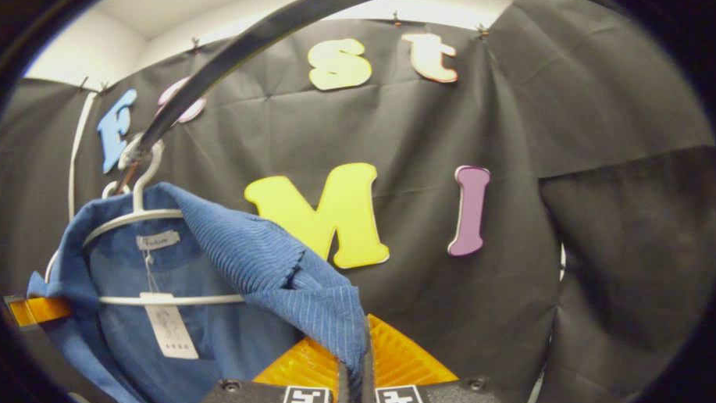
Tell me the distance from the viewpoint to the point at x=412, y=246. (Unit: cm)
66.8 centimetres
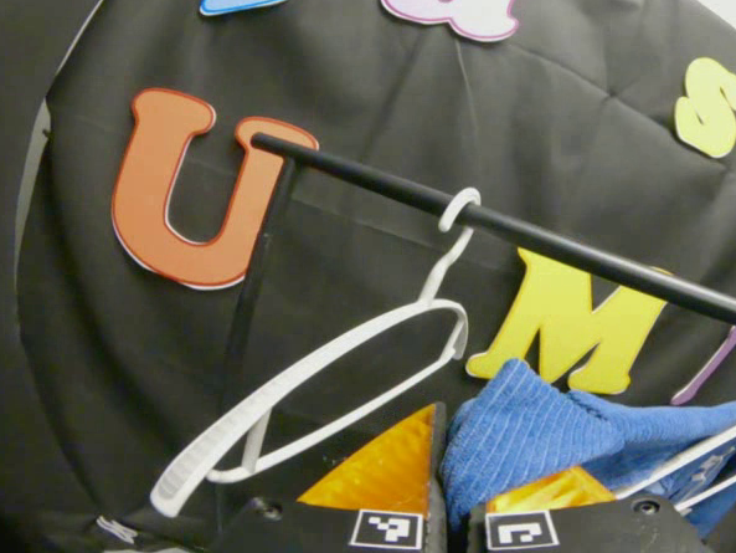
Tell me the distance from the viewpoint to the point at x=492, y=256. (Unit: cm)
51.8 centimetres
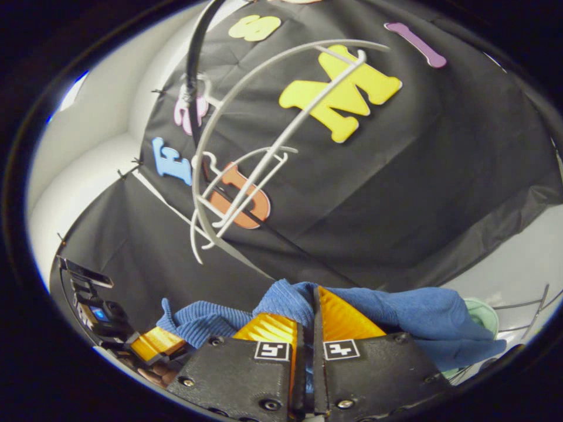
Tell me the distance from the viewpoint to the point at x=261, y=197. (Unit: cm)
82.7 centimetres
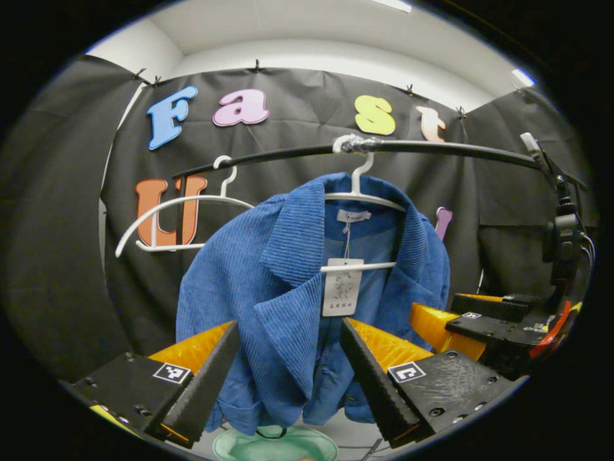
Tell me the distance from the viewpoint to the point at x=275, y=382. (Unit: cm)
16.7 centimetres
